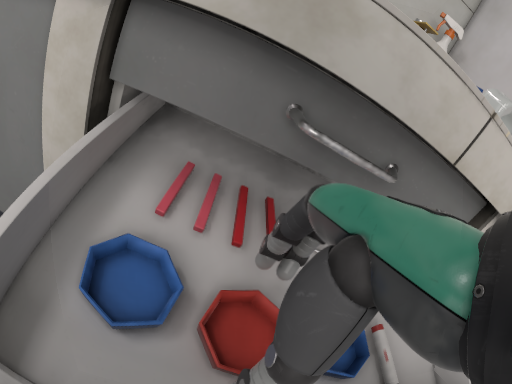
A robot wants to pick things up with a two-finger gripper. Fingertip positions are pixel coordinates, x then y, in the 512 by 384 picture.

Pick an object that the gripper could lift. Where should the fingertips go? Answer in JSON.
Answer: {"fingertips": [[163, 182], [188, 194]]}

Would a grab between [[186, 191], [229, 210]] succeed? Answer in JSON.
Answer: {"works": true}

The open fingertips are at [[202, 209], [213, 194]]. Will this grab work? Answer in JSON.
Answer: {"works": false, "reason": "too_narrow"}

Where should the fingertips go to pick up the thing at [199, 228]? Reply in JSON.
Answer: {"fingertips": [[195, 196], [220, 207]]}

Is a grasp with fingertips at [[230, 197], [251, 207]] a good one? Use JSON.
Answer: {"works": true}

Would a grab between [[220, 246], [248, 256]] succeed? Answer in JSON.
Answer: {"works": false, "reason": "slips"}

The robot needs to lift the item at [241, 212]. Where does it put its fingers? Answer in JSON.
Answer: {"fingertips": [[227, 209], [251, 219]]}

